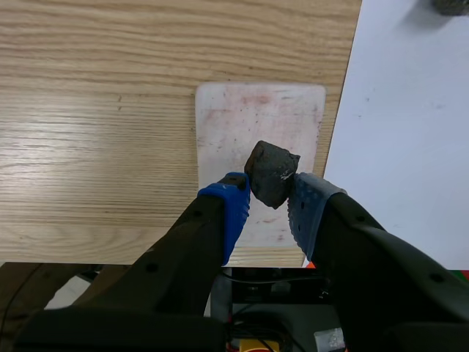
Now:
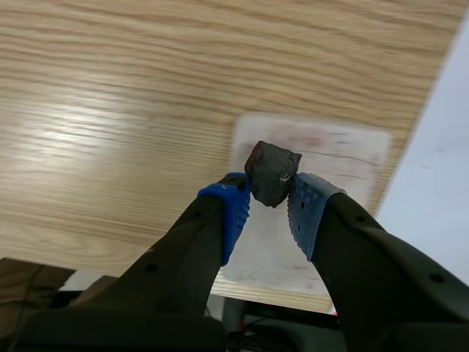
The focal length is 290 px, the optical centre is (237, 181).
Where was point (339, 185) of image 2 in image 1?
[290, 137]
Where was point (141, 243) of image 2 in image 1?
[122, 223]
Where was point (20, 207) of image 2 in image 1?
out of view
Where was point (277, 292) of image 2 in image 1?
[254, 254]
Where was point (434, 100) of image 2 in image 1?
[355, 57]
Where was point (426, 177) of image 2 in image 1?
[361, 125]
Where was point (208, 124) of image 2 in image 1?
[171, 98]
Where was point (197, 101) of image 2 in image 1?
[159, 78]
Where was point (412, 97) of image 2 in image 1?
[338, 57]
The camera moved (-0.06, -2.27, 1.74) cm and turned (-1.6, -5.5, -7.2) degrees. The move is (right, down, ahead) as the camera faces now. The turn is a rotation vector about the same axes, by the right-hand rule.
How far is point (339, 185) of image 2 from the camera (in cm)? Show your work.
Match in image 1: (290, 137)
Lens distortion: small
With the camera's turn undone = (290, 137) rotated by (1.6, 5.5, 7.2) degrees = (325, 137)
Shift in y = 137 - 185 = -48 px
Pixels from centre = 137 - 181 = -44 px
Depth = (focal length * move down - pixels from centre * move ahead) / shift = (290 * (-2.27) - (-44) * 1.74) / (-48) = (-658.3 - (-76.56)) / (-48) = -581.74 / (-48) = 12.1 cm
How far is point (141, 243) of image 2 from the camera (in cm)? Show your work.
Match in image 1: (122, 223)
Lens distortion: small
With the camera's turn undone = (122, 223) rotated by (1.6, 5.5, 7.2) degrees = (150, 201)
Shift in y = 201 - 243 = -42 px
Pixels from centre = 201 - 181 = 20 px
Depth = (focal length * move down - pixels from centre * move ahead) / shift = (290 * (-2.27) - 20 * 1.74) / (-42) = (-658.3 - 34.8) / (-42) = -693.1 / (-42) = 16.5 cm
